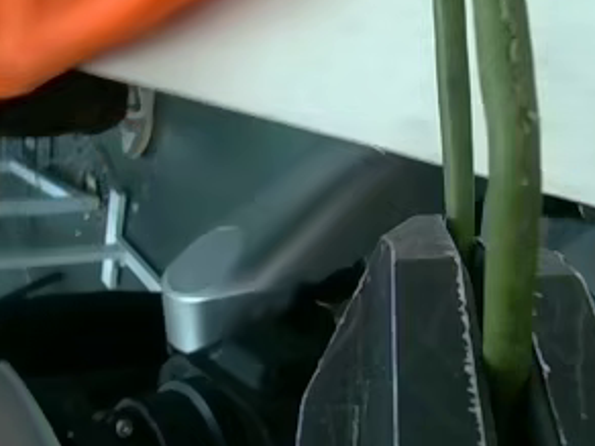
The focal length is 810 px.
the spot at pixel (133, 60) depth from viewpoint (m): 0.29
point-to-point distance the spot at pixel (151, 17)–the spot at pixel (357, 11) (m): 0.08
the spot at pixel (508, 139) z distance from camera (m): 0.06
